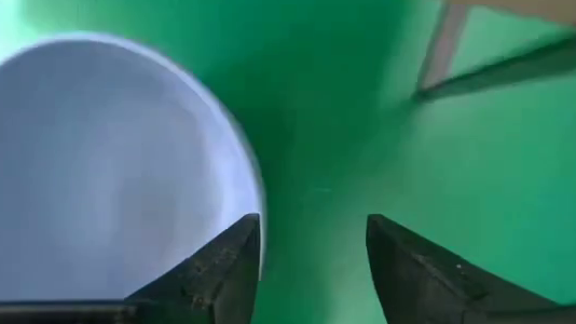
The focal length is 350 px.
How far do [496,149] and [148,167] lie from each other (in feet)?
0.643

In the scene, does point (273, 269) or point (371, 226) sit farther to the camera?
point (273, 269)

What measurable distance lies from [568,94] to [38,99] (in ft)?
0.866

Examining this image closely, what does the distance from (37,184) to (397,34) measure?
8.23 inches

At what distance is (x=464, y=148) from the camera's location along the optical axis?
19.0cm

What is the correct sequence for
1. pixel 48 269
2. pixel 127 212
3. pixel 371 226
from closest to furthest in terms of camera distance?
pixel 371 226
pixel 48 269
pixel 127 212

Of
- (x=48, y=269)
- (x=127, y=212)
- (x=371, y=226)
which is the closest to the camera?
(x=371, y=226)

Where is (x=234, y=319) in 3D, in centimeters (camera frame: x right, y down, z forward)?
(-1.1, 3.3, 7.1)

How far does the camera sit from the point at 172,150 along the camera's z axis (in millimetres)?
204

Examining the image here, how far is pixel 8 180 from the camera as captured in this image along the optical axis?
0.173 metres

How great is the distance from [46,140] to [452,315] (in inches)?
7.90

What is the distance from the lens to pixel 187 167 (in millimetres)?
205

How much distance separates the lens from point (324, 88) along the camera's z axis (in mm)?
197

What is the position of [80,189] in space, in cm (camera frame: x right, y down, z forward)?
(-12.0, 1.6, 19.9)

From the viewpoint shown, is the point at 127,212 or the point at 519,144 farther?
the point at 127,212

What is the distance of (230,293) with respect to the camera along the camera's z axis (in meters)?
0.068

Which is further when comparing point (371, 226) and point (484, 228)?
point (484, 228)

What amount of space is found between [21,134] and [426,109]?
0.209 meters

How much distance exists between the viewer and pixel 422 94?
0.622 feet

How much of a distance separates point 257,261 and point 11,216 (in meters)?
0.158

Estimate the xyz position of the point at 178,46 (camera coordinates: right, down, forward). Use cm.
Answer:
(-6.5, -6.8, 20.7)

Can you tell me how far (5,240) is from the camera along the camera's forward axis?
172 mm

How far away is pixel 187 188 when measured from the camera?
0.207 metres
